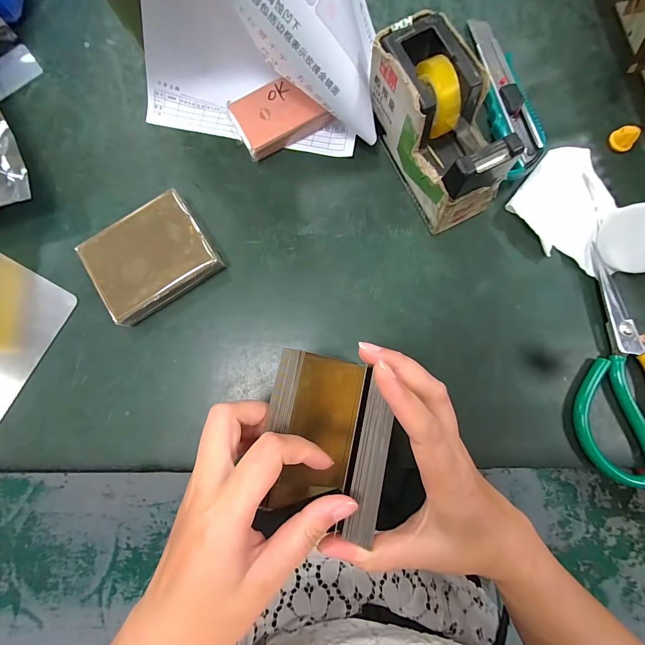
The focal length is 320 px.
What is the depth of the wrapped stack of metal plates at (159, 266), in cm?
28.5
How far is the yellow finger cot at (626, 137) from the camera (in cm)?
28.8
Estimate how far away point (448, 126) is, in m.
0.23
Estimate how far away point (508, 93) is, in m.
0.28
